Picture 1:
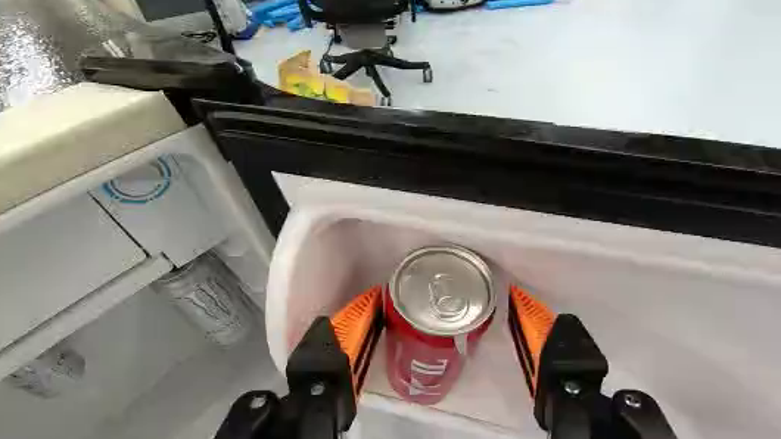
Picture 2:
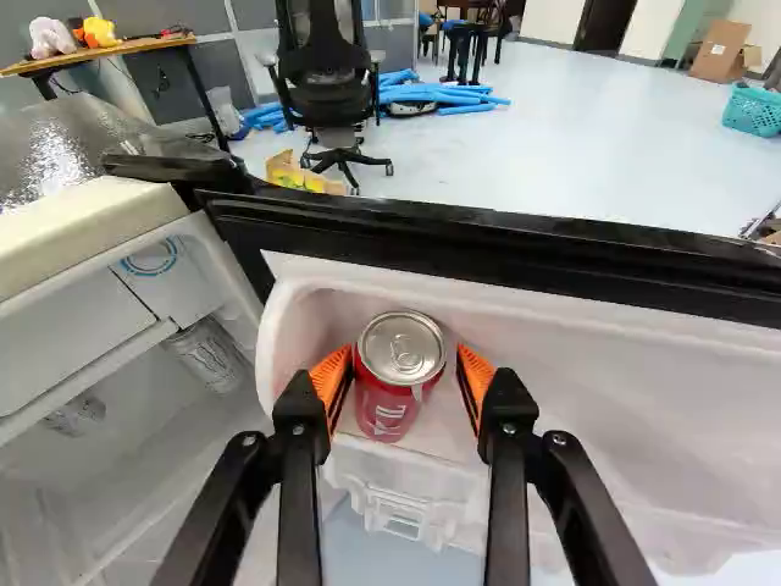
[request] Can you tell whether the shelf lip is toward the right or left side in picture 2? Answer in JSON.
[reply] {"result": "left"}
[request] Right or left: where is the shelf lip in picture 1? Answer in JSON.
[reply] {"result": "left"}
